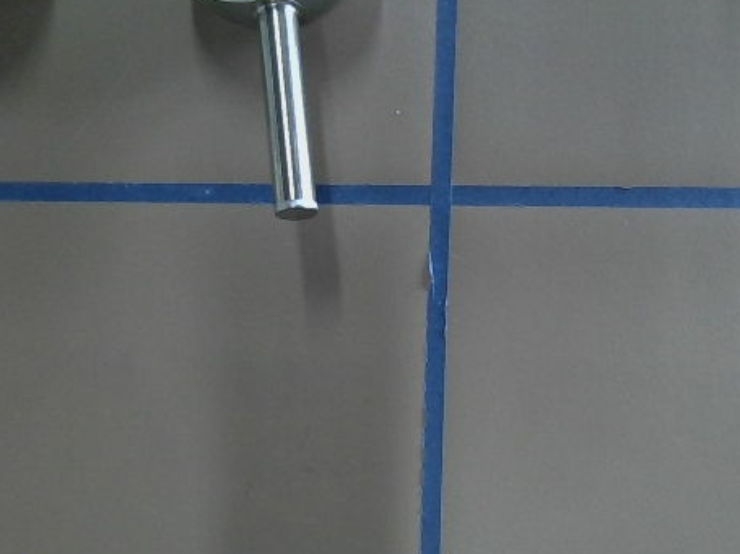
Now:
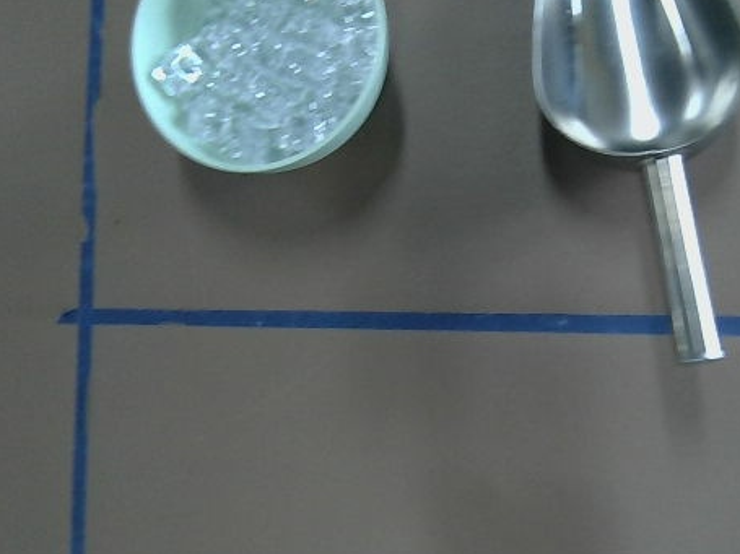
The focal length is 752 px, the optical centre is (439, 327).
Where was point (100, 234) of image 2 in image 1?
out of view
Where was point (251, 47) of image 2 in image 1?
out of view
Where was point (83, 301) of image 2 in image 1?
out of view
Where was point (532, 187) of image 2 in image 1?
[181, 52]
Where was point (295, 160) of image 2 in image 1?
out of view
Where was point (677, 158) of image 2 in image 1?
[288, 10]
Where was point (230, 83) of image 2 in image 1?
out of view
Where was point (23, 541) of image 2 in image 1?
out of view
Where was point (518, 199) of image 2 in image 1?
[166, 64]
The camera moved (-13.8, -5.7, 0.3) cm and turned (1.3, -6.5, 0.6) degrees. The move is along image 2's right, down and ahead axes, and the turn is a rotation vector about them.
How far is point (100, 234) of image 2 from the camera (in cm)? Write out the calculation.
Match in image 1: out of view, so can't triangulate
Depth by eye ≈ 45.1 cm
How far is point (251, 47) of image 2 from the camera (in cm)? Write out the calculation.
Match in image 1: out of view, so can't triangulate
Depth by eye ≈ 39.4 cm
